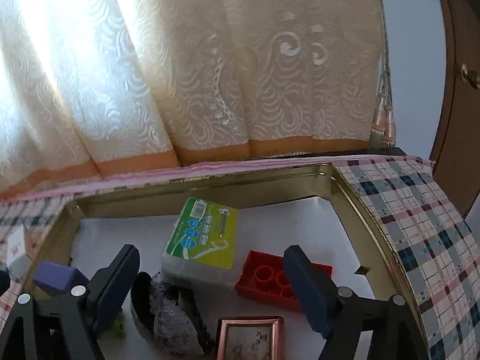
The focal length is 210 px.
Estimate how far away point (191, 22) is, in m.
0.178
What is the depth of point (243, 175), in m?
0.196
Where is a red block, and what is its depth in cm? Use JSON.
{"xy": [262, 281], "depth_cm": 13.1}
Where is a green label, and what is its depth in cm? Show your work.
Position in the image: (203, 236)
Edge pixels: (176, 225), (234, 239)
Apparent span = sqrt((234 - 176)^2 + (239 - 225)^2) = 60 px
Physical span ≈ 4.3 cm
Depth = focal length * physical span / apparent span = 210 * 4.3 / 60 = 15.1 cm
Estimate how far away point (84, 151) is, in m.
0.296
